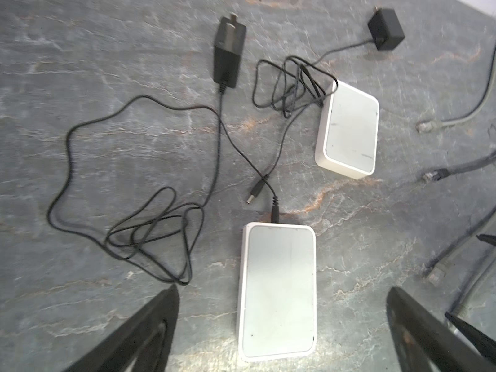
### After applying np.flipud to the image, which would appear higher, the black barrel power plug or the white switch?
The white switch.

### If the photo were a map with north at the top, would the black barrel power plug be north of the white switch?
Yes.

